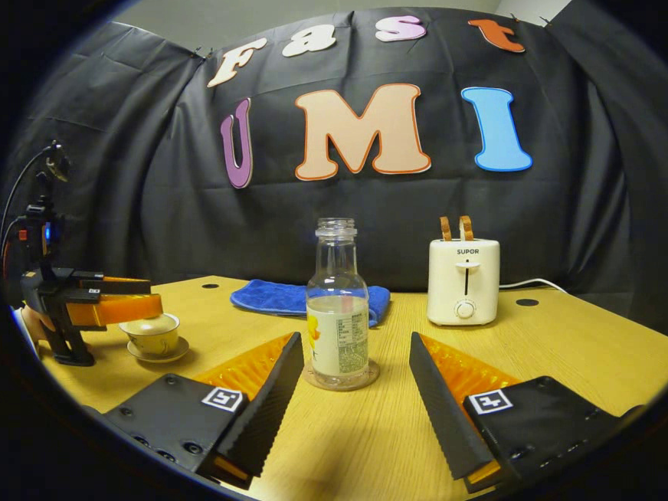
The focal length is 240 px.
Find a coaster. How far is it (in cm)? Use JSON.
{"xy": [342, 381], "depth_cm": 19.6}
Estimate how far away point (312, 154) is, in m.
0.64
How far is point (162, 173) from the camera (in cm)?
76.5
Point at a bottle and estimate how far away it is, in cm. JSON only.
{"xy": [337, 325], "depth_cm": 18.8}
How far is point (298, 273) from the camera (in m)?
0.69
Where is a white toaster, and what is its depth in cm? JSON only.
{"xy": [463, 283], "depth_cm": 34.5}
